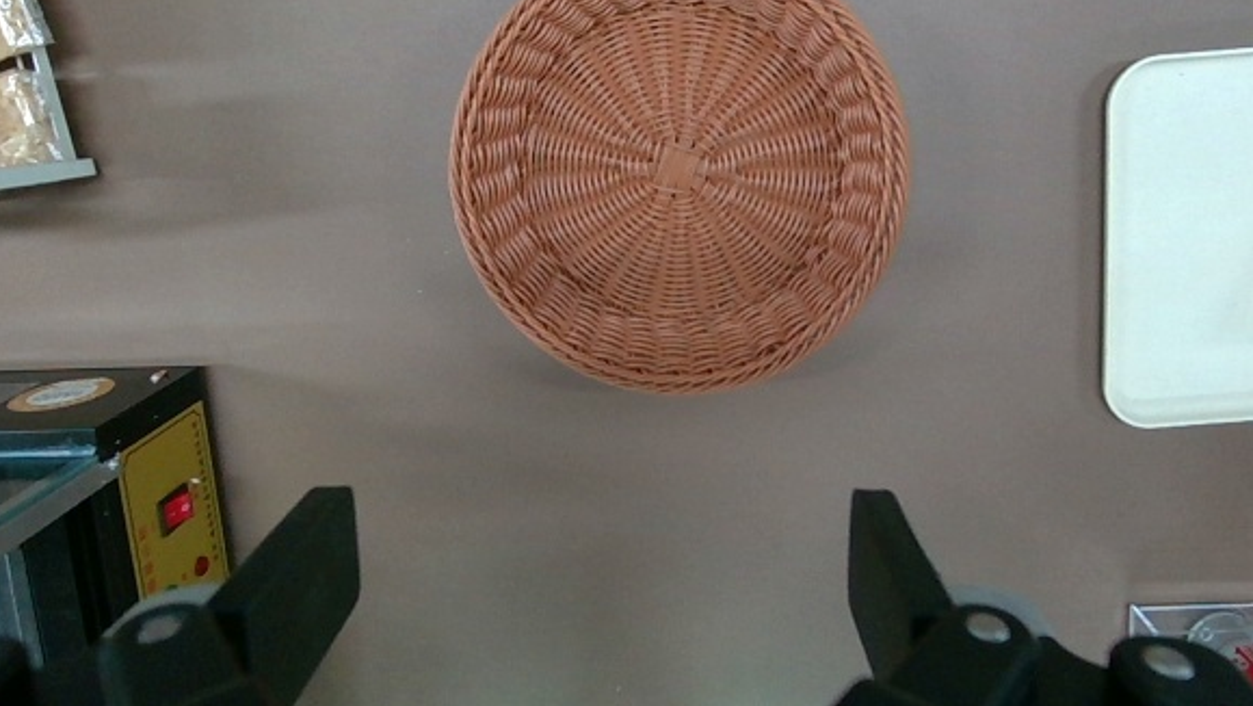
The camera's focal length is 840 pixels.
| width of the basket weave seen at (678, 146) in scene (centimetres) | 29.2 |
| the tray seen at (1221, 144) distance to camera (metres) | 0.573 |
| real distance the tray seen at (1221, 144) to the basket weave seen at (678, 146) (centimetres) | 37.3 |
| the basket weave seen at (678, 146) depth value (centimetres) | 57.2 |
